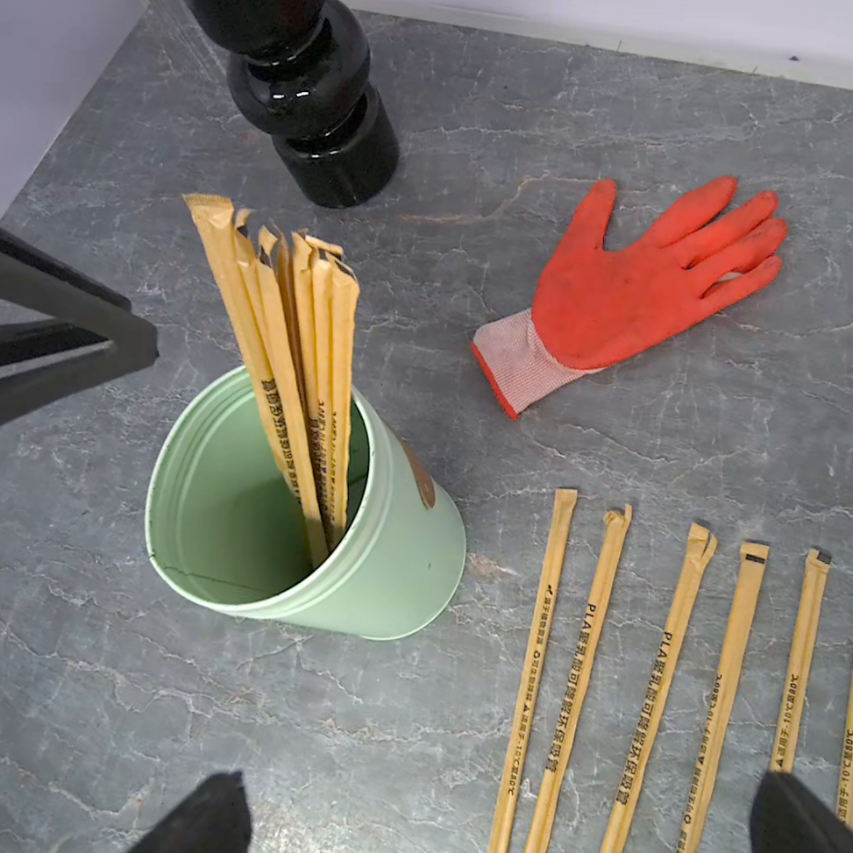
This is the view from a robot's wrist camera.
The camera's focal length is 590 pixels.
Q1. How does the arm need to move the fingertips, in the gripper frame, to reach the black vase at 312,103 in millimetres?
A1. To get to the black vase at 312,103: 126 mm to the left, 121 mm up and 399 mm forward.

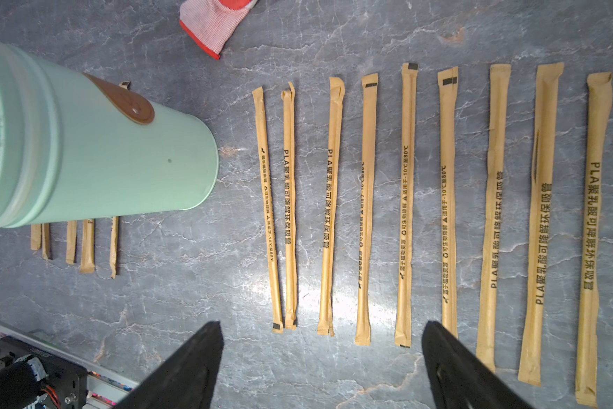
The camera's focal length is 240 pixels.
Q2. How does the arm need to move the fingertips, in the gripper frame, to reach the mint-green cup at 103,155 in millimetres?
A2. To get to the mint-green cup at 103,155: 147 mm to the left, 44 mm up and 91 mm forward.

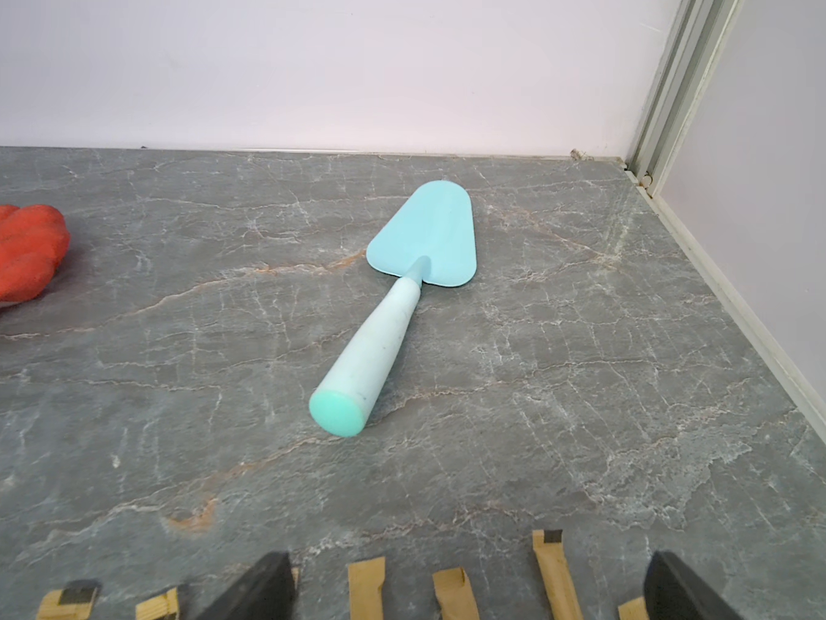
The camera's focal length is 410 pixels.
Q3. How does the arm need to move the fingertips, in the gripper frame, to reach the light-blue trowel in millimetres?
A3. To get to the light-blue trowel: 36 mm to the left, 2 mm up and 154 mm forward.

